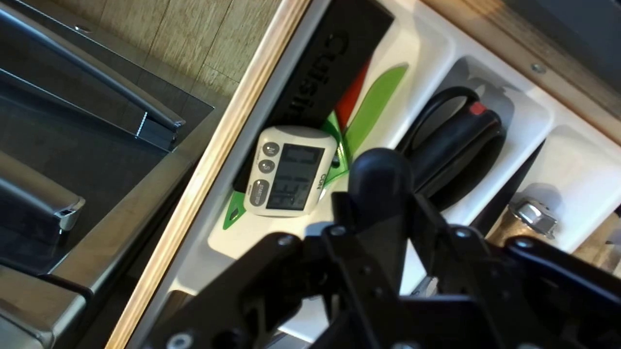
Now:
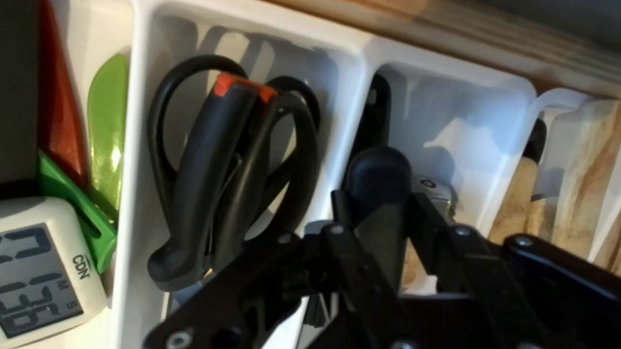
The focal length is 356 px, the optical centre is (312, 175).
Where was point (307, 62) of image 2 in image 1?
[502, 105]
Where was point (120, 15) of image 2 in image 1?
[413, 44]
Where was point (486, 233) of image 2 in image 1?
[571, 252]
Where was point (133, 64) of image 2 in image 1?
[433, 81]
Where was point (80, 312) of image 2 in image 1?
[302, 209]
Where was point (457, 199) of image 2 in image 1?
[556, 224]
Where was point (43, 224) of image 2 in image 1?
[323, 149]
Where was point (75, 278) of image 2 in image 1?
[314, 187]
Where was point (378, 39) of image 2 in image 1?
[566, 110]
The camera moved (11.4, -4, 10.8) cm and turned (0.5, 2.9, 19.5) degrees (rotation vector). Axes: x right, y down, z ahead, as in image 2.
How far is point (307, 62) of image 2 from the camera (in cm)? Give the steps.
In image 1: (502, 105)
Lens distortion: small
Corrected for the turn = (502, 105) rotated by (-0.5, -2.9, -19.5) degrees = (447, 55)
Disparity in x = 447 - 307 = 140 px
Pixels from centre = 447 - 312 = 135 px
Depth = (focal length * move right - pixels from centre * move ahead) / disparity = (356 * 11.4 - 135 * 10.8) / 140 = (4058.4 - 1458) / 140 = 2600.4 / 140 = 18.6 cm
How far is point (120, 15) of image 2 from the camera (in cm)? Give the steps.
In image 1: (413, 44)
Lens distortion: small
Corrected for the turn = (413, 44) rotated by (-0.5, -2.9, -19.5) degrees = (346, 26)
Disparity in x = 346 - 120 = 226 px
Pixels from centre = 346 - 312 = 34 px
Depth = (focal length * move right - pixels from centre * move ahead) / disparity = (356 * 11.4 - 34 * 10.8) / 226 = (4058.4 - 367.2) / 226 = 3691.2 / 226 = 16.3 cm
